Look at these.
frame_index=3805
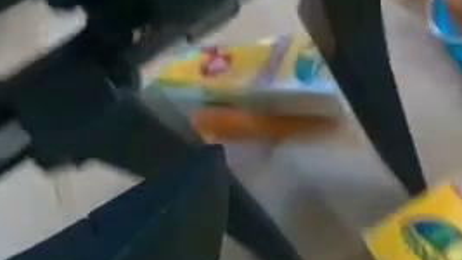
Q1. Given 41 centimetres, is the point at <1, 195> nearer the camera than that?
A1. Yes.

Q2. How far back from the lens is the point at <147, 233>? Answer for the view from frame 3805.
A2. 7.4 centimetres.

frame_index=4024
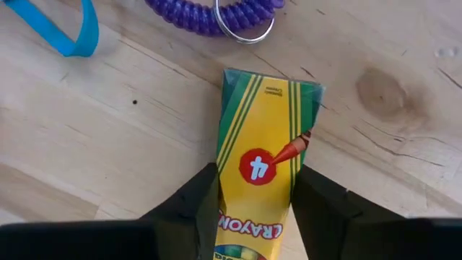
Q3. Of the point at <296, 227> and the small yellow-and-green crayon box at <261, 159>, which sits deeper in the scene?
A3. The point at <296, 227>.

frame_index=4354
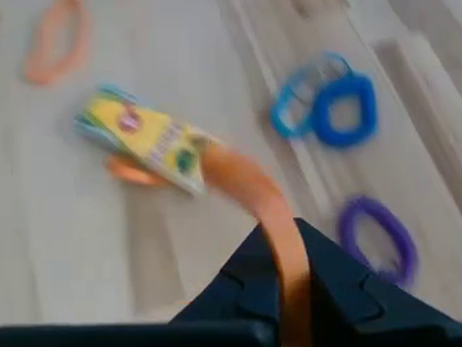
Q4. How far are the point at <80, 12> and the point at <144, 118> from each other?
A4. 11.7 centimetres.

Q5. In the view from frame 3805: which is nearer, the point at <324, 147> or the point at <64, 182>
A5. The point at <324, 147>.

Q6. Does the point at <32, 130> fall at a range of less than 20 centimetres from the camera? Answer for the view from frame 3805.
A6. Yes.

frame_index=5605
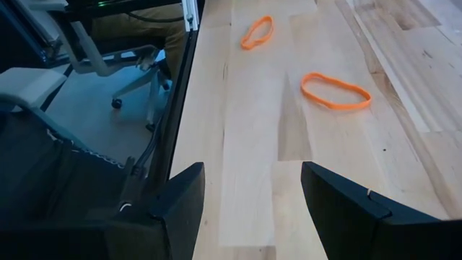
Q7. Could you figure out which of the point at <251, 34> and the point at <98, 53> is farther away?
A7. The point at <98, 53>.

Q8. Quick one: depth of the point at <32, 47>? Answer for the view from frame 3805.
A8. 37.0 centimetres.

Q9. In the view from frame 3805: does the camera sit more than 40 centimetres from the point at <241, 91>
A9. No.

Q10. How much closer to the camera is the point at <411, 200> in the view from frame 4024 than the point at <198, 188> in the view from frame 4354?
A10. 15.0 centimetres.

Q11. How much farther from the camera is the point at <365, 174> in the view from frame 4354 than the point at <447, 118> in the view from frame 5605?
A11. 7.1 centimetres.

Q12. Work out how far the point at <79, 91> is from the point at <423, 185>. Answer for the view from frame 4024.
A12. 16.0 centimetres.

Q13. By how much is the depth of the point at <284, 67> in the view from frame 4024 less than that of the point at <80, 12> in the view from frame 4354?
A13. 23.2 centimetres.

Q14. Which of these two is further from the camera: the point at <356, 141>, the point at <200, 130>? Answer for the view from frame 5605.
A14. The point at <200, 130>.

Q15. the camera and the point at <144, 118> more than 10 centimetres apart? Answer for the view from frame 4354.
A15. Yes.

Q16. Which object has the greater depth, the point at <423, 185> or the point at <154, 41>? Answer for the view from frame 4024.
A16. The point at <423, 185>.

